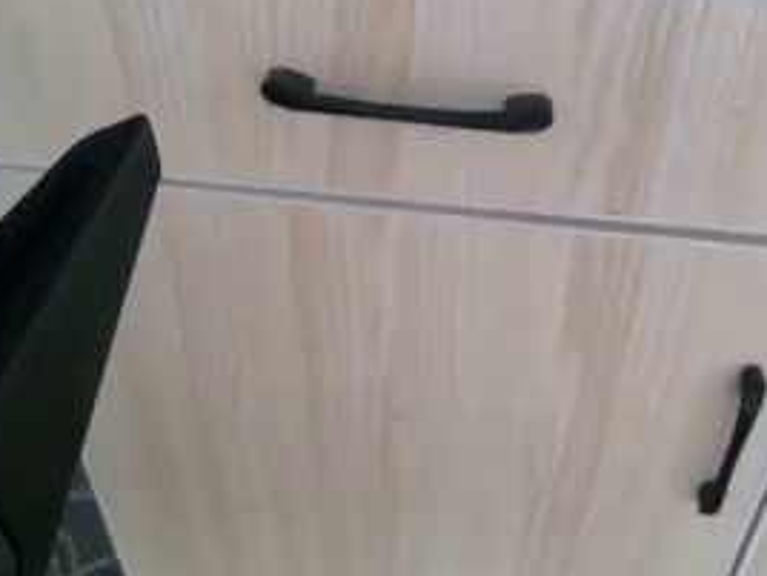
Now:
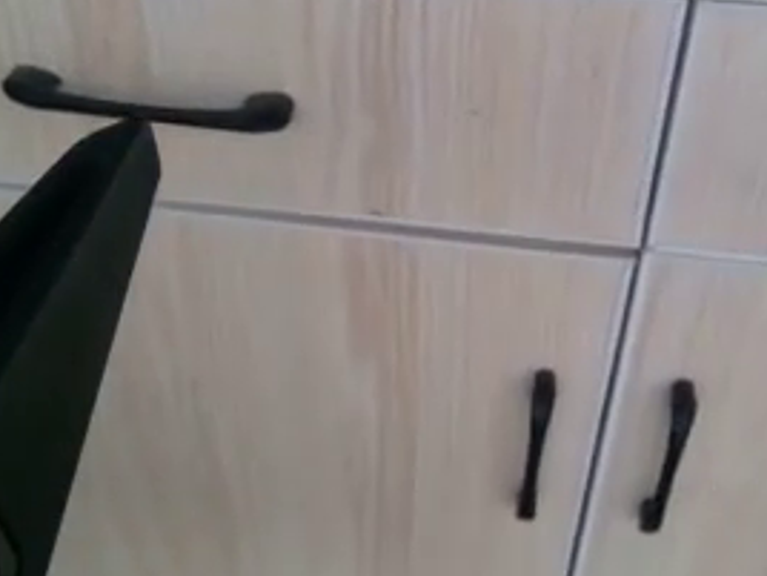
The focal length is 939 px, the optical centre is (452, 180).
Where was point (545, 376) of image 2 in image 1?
[753, 372]
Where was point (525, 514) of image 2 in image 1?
[708, 508]
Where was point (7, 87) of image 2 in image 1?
[265, 90]
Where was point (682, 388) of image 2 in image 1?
out of view
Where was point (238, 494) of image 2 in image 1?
[411, 495]
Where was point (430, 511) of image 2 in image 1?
[604, 509]
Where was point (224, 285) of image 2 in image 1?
[439, 286]
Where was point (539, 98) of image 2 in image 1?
out of view
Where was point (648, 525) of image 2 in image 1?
out of view
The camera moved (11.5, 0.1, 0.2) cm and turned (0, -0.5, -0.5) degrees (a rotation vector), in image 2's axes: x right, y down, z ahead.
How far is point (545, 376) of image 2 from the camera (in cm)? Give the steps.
Same point in image 1: (753, 372)
Lens distortion: small
With the camera's turn undone = (753, 372) rotated by (0, 0.5, 0.5) degrees = (760, 375)
Disparity in x = 760 − 545 = 215 px
Pixels from centre = 760 − 452 = 308 px
Depth = (focal length × move right − pixels from centre × move ahead) / disparity = (939 × 11.5 − 308 × 0.2) / 215 = (10798.5 − 61.6) / 215 = 10736.9 / 215 = 49.9 cm
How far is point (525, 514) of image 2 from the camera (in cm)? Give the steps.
Same point in image 1: (708, 508)
Lens distortion: small
With the camera's turn undone = (708, 508) rotated by (0, 0.5, 0.5) degrees = (714, 511)
Disparity in x = 714 − 525 = 189 px
Pixels from centre = 714 − 452 = 262 px
Depth = (focal length × move right − pixels from centre × move ahead) / disparity = (939 × 11.5 − 262 × 0.2) / 189 = (10798.5 − 52.4) / 189 = 10746.1 / 189 = 56.9 cm
